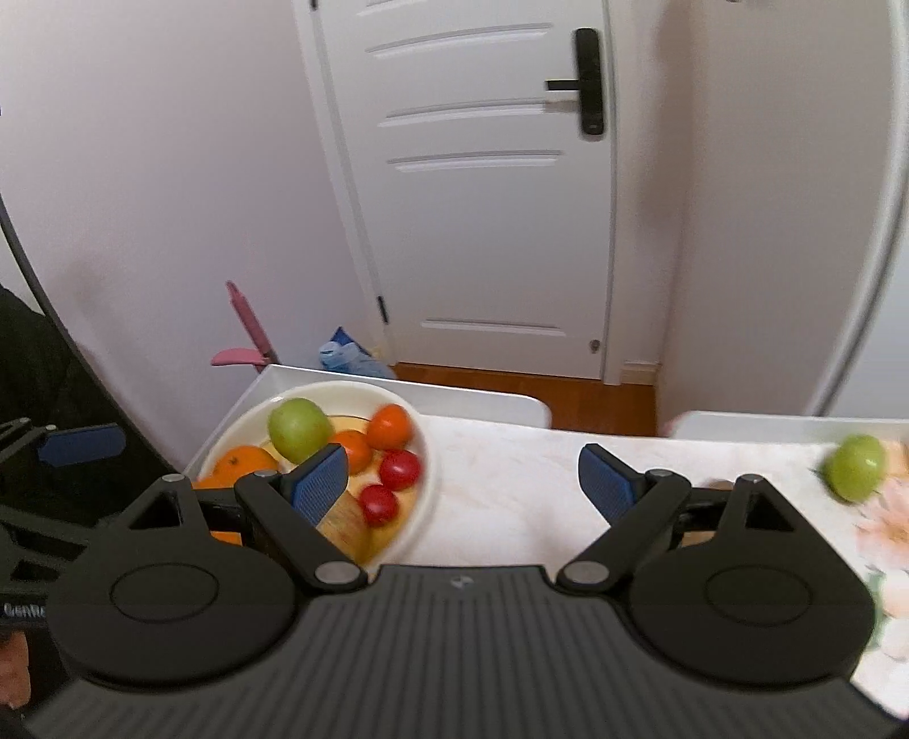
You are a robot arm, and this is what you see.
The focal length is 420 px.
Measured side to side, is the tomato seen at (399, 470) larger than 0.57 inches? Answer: yes
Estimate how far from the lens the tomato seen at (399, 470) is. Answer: 11.5 inches
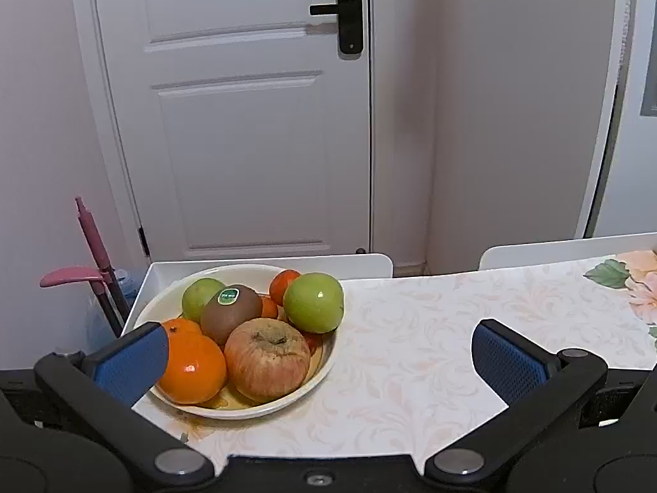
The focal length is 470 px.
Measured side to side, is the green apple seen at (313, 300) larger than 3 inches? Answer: no
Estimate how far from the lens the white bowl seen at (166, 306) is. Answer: 18.3 inches
